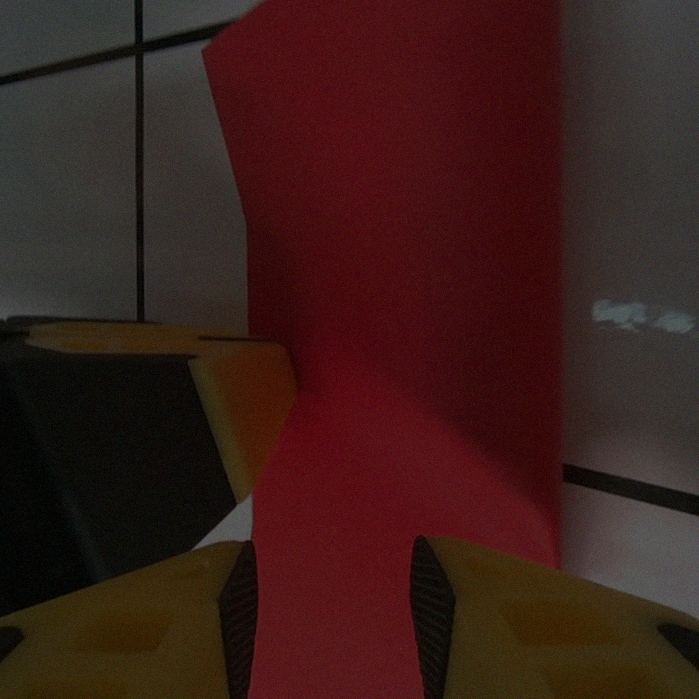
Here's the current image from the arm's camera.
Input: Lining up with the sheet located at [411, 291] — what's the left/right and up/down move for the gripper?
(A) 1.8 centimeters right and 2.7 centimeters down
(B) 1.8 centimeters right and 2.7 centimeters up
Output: (B)
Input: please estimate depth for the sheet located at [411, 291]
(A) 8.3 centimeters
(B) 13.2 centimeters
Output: (B)
